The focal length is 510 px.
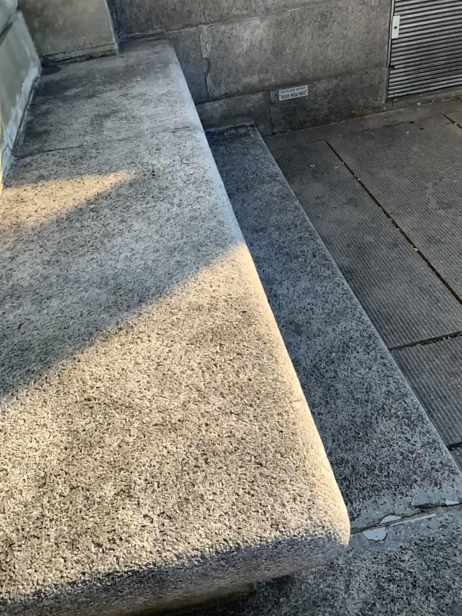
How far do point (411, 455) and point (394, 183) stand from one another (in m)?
1.65

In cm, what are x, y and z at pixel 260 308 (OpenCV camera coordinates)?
(6, 1, 104)

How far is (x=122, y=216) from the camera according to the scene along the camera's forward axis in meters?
1.36

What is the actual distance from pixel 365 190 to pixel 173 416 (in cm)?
206

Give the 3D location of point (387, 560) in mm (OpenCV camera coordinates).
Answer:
(362, 596, 1174)

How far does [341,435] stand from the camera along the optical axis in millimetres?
1430

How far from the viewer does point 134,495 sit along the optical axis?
75cm

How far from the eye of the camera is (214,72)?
2963mm

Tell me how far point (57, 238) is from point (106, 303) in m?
0.32

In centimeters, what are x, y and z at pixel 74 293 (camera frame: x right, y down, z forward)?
(-34, -2, 113)

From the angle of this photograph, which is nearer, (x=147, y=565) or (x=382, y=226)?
(x=147, y=565)

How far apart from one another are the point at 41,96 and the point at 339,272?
1484 millimetres

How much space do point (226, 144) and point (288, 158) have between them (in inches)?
14.7

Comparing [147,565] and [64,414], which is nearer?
[147,565]

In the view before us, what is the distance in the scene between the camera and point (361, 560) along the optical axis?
118 centimetres

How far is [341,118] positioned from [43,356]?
2.81 metres

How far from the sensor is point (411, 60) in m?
3.15

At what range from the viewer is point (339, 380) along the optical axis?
157 cm

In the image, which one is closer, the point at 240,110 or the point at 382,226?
the point at 382,226

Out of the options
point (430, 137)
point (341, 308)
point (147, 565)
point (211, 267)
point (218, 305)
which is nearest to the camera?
point (147, 565)

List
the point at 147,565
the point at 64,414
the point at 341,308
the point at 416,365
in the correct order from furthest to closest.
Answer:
the point at 341,308, the point at 416,365, the point at 64,414, the point at 147,565

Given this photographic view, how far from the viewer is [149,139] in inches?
68.3

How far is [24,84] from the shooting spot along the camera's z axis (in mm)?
2018
